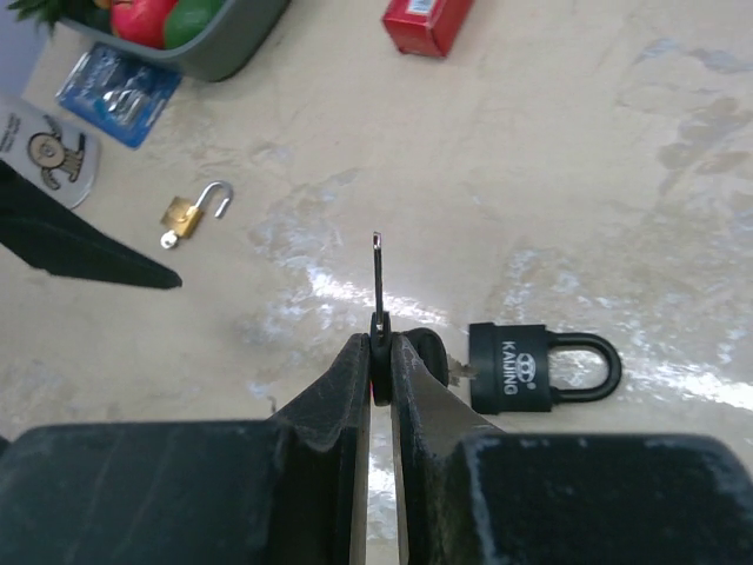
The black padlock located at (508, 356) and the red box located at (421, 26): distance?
Approx. 256 mm
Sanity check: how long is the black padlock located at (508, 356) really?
Approx. 84 mm
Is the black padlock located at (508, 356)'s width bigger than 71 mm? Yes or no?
No
